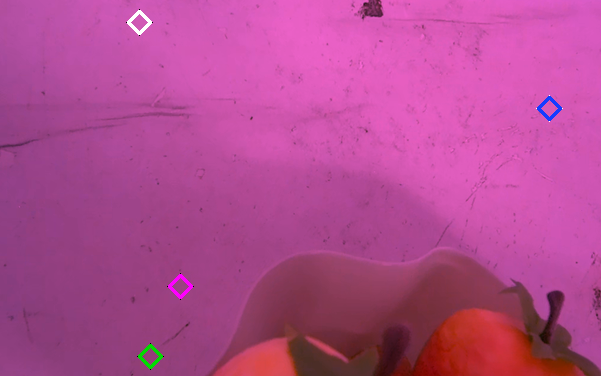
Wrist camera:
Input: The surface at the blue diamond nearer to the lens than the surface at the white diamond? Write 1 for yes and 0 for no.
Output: 0
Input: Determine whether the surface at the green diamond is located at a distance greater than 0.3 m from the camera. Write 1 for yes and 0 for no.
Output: 0
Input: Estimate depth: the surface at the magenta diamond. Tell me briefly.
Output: Somewhere near 0.175 m.
